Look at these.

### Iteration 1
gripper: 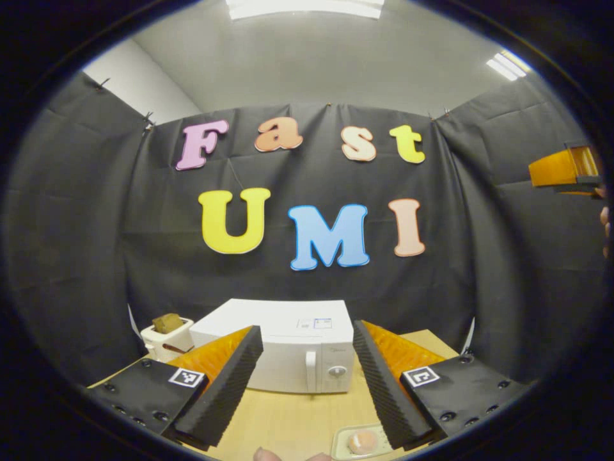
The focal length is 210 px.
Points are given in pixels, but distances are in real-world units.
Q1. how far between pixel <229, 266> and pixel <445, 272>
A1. approximately 1.159 m

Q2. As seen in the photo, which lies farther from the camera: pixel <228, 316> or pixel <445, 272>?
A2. pixel <445, 272>

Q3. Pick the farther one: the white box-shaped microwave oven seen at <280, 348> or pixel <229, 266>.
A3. pixel <229, 266>


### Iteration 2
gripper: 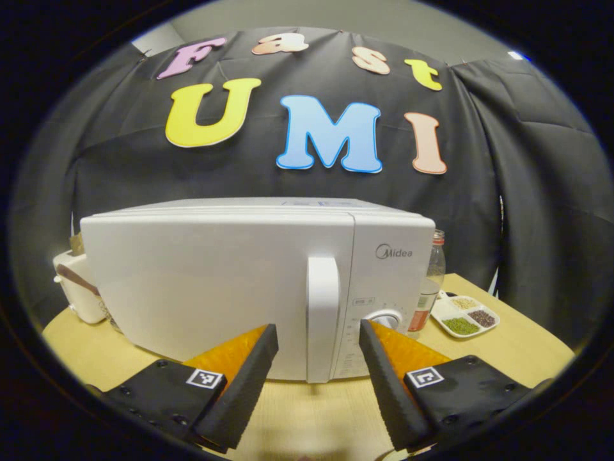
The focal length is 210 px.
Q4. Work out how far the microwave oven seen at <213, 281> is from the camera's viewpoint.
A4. approximately 0.167 m

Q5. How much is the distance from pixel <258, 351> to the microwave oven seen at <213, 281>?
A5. approximately 0.094 m

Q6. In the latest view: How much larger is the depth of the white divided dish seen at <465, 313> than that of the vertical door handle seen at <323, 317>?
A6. approximately 0.196 m

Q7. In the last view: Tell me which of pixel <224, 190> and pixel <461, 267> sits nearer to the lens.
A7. pixel <224, 190>


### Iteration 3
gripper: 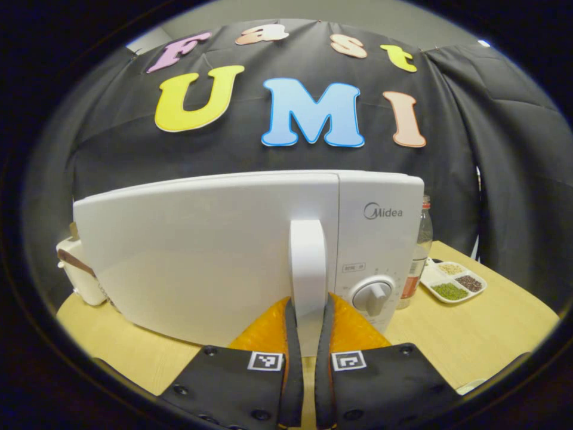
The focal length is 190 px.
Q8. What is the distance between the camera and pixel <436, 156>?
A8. approximately 0.657 m

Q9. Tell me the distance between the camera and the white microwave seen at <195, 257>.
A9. approximately 0.146 m

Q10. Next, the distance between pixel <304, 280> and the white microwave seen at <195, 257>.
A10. approximately 0.097 m

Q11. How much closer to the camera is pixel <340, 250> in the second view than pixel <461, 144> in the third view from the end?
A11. 0.729 m

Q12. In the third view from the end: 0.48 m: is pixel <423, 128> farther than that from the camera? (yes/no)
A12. yes

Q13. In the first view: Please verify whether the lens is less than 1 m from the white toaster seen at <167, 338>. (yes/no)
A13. yes

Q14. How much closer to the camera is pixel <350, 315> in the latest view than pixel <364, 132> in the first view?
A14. 0.967 m

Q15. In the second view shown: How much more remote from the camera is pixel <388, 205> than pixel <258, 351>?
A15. approximately 0.633 m

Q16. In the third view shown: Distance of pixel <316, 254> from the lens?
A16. approximately 0.112 m

